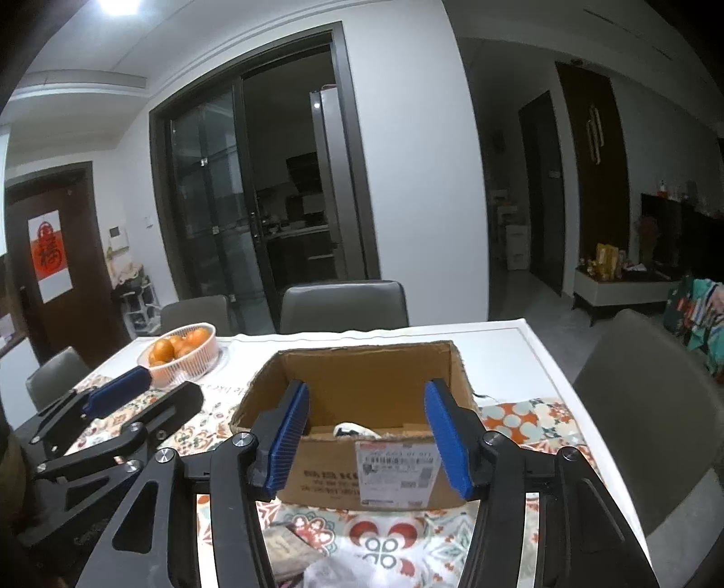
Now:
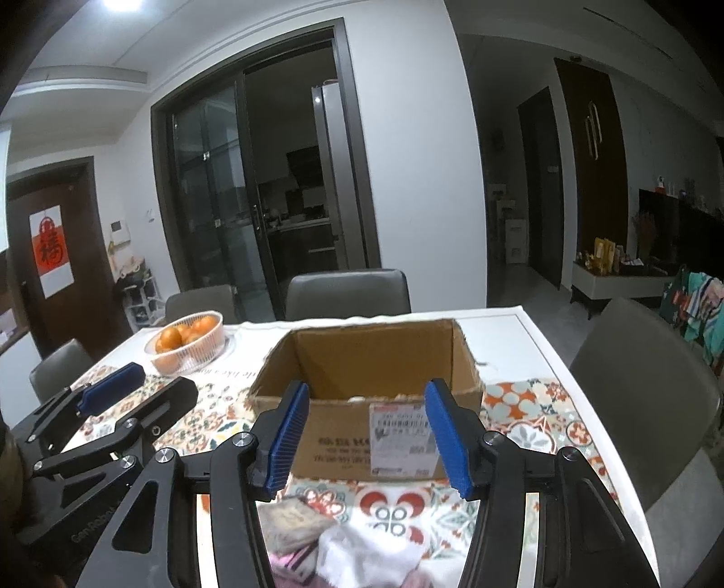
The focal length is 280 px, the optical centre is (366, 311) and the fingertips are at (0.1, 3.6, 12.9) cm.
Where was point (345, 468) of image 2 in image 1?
[333, 498]
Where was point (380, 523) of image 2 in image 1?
[370, 554]
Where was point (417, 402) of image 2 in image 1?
[407, 440]
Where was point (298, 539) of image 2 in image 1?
[281, 572]
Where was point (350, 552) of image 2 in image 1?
[336, 585]
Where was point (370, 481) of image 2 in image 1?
[361, 510]
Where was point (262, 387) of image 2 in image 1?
[246, 414]
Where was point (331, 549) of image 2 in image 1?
[316, 583]
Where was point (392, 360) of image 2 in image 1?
[385, 384]
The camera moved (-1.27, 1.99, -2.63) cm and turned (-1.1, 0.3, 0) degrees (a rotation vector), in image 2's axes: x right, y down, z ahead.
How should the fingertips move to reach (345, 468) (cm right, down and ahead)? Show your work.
Same point in image 1: (333, 498)
Lens distortion: too large to triangulate
Depth ≈ 29.2 cm
Right of the camera ≈ -2.5 cm
Down from the camera ≈ 18.5 cm
Offset = (right, down, depth) − fingertips = (-2.5, 18.5, 29.2) − (0.1, 3.6, 12.9) = (-2.6, 14.9, 16.3) cm
Between the fingers? no
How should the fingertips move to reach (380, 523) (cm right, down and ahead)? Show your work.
Same point in image 1: (370, 554)
Lens distortion: too large to triangulate
Depth ≈ 24.9 cm
Right of the camera ≈ 1.6 cm
Down from the camera ≈ 23.9 cm
Offset = (right, down, depth) − fingertips = (1.6, 23.9, 24.9) − (0.1, 3.6, 12.9) = (1.5, 20.3, 12.0) cm
Between the fingers? no
